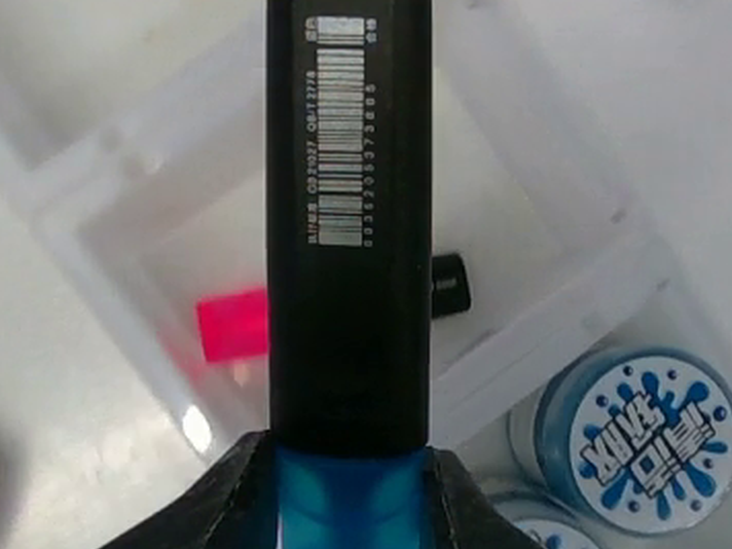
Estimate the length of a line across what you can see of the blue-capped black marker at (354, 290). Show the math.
Real size ≈ 2.6 cm
Edges: (268, 290), (430, 290)
Size in pixels = 430 - 268 = 162 px
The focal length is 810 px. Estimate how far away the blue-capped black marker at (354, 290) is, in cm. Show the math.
Depth = focal length × real size / size in pixels = 810 × 2.6 / 162 = 13.0 cm
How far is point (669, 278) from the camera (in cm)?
29.5
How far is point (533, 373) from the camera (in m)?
0.254
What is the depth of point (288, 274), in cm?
12.9
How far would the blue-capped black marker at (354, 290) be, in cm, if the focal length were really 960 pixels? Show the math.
Depth = focal length × real size / size in pixels = 960 × 2.6 / 162 = 15.4 cm
